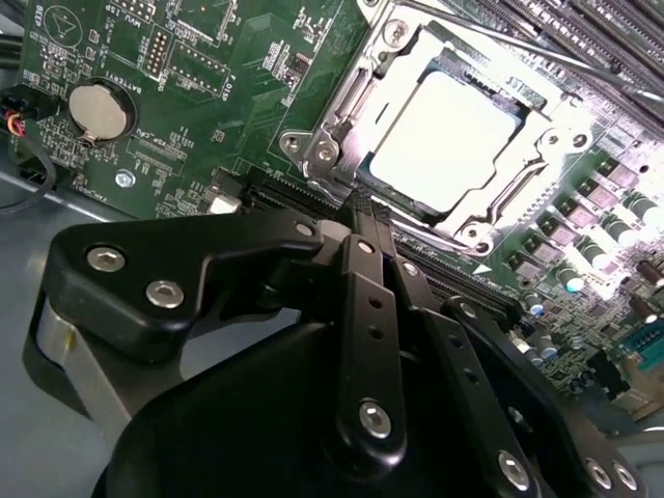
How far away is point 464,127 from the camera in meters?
0.145

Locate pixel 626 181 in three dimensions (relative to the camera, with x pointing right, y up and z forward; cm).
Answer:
(11.4, 2.5, 15.6)

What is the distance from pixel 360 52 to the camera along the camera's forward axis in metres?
0.136

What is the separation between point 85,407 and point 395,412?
53 millimetres

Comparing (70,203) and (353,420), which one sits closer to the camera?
(353,420)

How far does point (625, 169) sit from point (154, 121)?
179mm

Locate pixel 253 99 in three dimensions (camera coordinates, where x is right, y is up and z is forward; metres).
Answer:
(-0.028, 0.053, 0.149)

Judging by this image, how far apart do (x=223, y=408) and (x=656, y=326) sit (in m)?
0.226

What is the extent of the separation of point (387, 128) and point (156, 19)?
0.281 ft

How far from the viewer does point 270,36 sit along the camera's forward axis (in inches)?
5.42

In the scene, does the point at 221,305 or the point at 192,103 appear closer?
the point at 221,305

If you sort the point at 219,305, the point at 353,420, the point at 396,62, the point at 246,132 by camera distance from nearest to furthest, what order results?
the point at 353,420 < the point at 219,305 < the point at 396,62 < the point at 246,132

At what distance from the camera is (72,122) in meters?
0.151

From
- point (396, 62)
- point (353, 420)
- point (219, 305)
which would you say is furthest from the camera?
point (396, 62)

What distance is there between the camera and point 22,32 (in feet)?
0.489

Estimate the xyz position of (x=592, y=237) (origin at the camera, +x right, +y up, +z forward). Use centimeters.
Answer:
(11.5, 0.4, 17.9)

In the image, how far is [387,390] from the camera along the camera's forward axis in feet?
0.226

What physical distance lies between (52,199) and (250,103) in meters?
0.089

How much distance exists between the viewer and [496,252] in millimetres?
183

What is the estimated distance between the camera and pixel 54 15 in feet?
0.443

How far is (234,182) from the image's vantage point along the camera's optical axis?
5.91 inches

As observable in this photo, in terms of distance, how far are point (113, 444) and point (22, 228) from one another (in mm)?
118

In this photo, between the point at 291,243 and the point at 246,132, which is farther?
the point at 246,132
